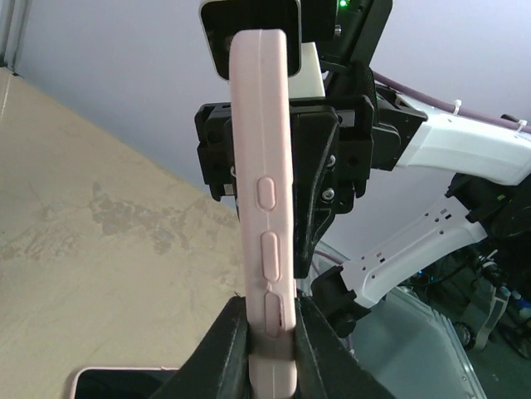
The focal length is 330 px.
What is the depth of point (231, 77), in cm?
6.4
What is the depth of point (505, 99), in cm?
64.1
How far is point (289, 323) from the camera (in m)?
0.073
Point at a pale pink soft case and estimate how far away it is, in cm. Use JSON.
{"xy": [259, 58], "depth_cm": 6.3}
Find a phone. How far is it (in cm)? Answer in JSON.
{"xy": [94, 382], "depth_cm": 33.5}
